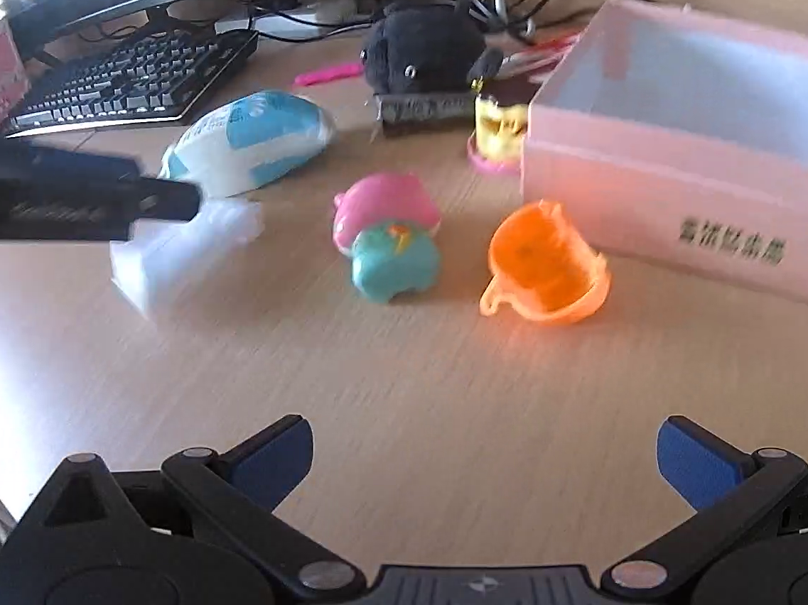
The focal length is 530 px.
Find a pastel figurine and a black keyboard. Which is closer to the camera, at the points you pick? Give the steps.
Pastel figurine: at (382, 197), depth: about 23.5 cm
Black keyboard: at (153, 79), depth: about 40.4 cm
Depths: 23.5 < 40.4
Closer to the camera: pastel figurine
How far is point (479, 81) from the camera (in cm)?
29.2
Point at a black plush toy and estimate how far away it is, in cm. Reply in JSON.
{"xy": [422, 47], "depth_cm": 31.4}
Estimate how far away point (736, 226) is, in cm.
21.1
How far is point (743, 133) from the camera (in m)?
0.313
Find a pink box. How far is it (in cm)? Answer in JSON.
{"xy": [730, 149], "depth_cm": 19.0}
